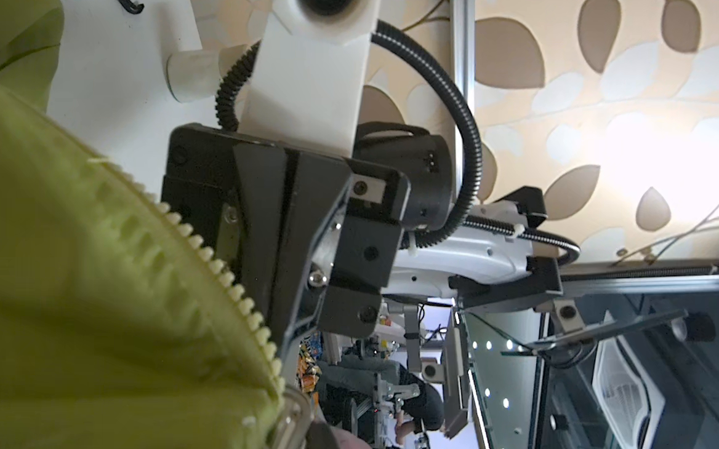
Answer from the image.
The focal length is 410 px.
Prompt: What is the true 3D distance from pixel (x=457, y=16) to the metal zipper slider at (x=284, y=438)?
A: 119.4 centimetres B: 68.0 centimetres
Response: B

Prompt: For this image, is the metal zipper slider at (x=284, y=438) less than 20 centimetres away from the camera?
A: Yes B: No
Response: A

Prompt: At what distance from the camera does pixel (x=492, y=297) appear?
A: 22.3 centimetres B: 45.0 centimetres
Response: B

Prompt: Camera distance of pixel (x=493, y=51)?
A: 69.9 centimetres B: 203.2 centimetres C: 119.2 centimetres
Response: A

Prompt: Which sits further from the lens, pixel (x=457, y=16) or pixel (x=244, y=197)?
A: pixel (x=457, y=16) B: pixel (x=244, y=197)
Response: A

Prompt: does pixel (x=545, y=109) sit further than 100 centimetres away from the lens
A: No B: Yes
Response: A

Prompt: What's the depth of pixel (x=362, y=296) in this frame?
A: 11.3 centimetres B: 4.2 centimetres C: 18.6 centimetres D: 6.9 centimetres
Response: C

